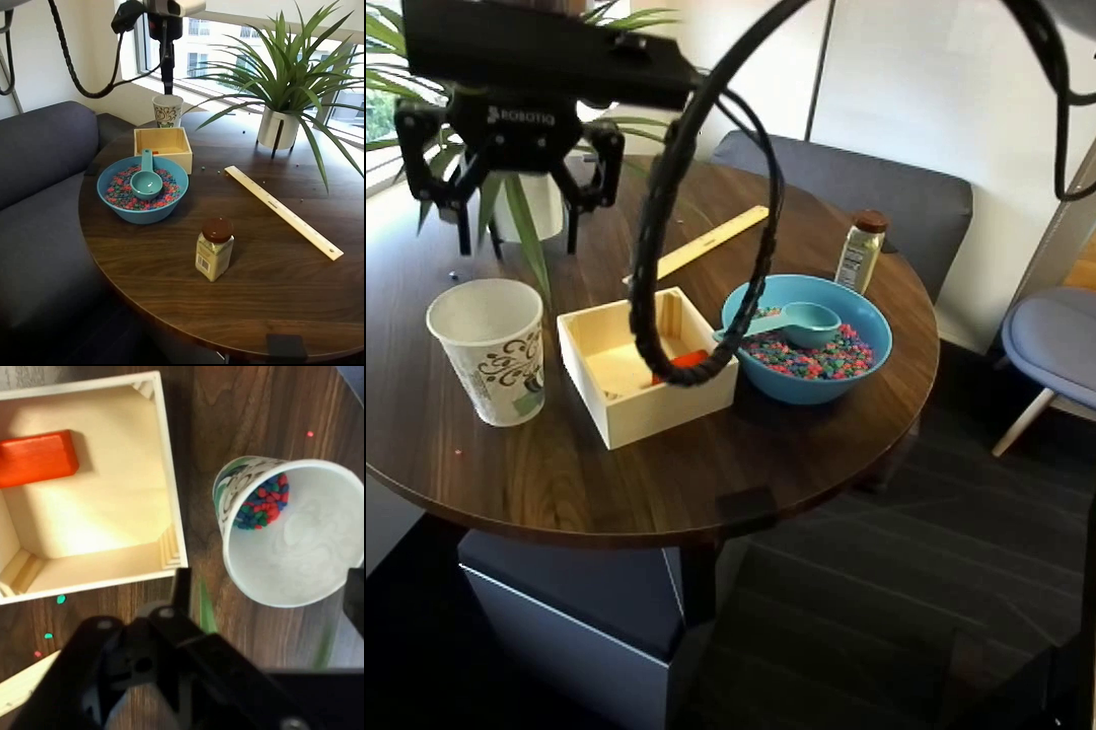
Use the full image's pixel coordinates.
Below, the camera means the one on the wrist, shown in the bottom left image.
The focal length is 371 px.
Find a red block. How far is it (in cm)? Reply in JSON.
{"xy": [25, 460], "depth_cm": 24.9}
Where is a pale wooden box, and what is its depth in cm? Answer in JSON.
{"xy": [86, 512], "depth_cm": 29.9}
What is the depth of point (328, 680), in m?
0.09
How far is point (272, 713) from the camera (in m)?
0.07
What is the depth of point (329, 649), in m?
0.41
